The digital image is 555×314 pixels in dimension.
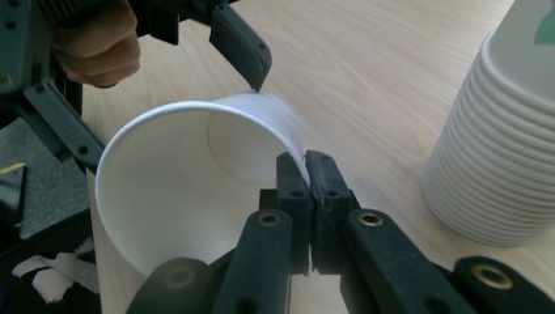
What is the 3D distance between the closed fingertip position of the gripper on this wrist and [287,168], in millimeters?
23

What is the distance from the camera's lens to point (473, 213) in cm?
15.4

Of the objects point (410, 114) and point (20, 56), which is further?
point (410, 114)

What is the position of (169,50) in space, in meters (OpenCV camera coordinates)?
(-0.139, -0.138, 0.367)

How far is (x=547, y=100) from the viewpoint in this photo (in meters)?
0.099

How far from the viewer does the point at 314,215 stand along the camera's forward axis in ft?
0.259

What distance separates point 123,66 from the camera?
183 millimetres

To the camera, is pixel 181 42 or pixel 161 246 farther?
pixel 181 42

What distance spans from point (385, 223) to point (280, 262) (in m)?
0.029

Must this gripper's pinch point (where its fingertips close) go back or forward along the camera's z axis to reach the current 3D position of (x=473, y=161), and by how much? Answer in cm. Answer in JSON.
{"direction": "forward", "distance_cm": 2.4}

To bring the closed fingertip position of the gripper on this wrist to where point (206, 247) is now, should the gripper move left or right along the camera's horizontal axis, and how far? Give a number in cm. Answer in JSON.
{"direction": "left", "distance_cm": 3.8}

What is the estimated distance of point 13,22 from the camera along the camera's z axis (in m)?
0.106

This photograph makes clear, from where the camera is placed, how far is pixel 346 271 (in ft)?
0.248

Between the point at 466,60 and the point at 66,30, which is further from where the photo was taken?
the point at 466,60

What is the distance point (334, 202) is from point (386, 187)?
140 millimetres

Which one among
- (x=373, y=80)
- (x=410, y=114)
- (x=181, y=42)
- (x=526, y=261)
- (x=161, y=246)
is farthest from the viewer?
(x=181, y=42)

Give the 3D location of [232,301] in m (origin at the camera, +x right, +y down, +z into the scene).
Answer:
(-0.007, 0.024, 0.047)

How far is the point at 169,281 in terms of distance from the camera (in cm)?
5.2

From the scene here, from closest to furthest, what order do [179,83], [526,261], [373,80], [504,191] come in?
1. [504,191]
2. [526,261]
3. [373,80]
4. [179,83]

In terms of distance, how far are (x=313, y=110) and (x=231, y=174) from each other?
134mm

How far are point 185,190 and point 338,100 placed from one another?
18.5 centimetres

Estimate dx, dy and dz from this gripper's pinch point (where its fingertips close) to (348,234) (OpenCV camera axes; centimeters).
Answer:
(0.9, 1.3, -4.3)

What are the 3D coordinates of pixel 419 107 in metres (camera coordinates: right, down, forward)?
(0.123, -0.042, 0.245)

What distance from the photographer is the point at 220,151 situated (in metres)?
0.152

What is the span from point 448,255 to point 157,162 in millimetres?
167

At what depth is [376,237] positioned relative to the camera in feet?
0.209

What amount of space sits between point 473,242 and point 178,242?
168 mm
